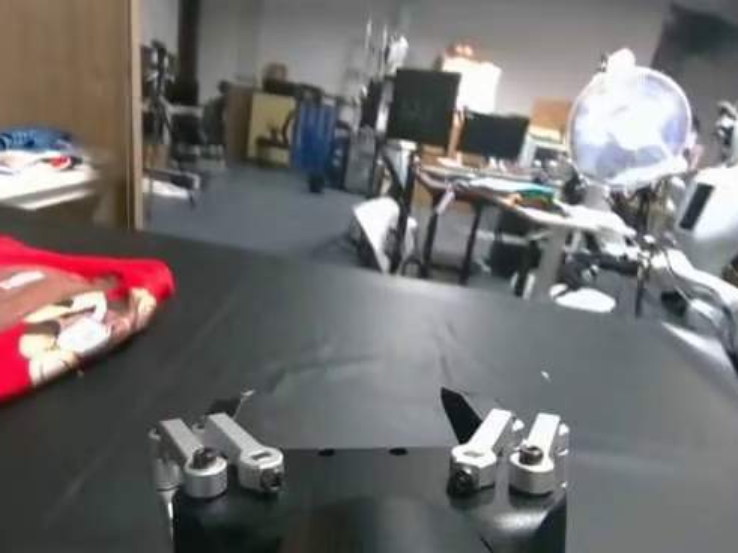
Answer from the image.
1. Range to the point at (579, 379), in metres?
The depth is 0.560 m.
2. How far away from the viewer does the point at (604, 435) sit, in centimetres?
Somewhere near 45.7 cm.
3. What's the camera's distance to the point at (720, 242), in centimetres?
The point at (720, 242) sits about 176.7 cm away.
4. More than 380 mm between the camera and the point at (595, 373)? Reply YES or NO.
YES
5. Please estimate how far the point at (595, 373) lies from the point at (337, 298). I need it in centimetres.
That's roughly 32.3 cm.
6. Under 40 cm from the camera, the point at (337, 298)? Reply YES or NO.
NO
